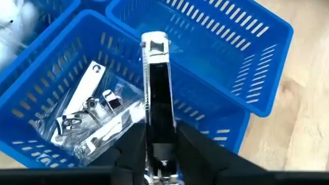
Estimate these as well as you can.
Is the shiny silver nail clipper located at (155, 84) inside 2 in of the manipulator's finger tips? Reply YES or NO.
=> YES
